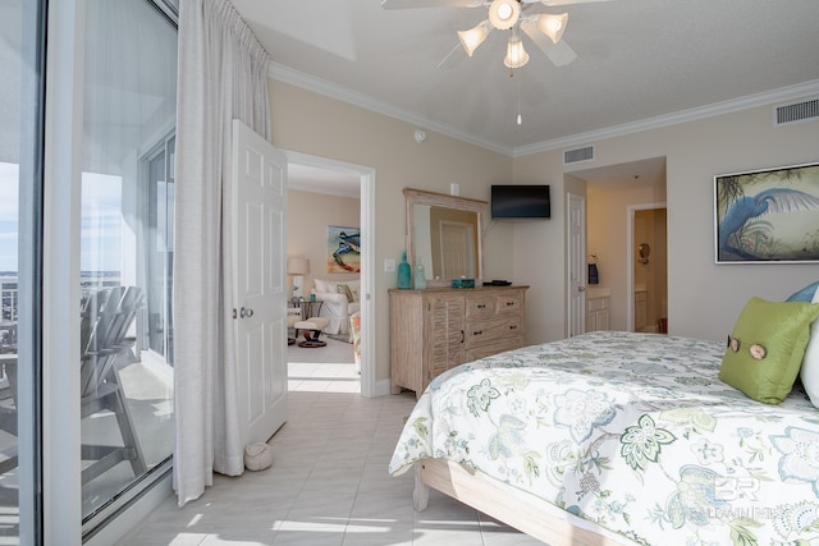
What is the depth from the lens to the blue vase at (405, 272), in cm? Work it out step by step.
Edges: (404, 250), (404, 289)
Actual size across the view ≈ 36.6 cm
Apparent size = 289 − 250 = 39 px
Focal length ≈ 420 px
Distance = focal length × actual size / apparent size = 420 × 36.6 / 39 = 394.2 cm
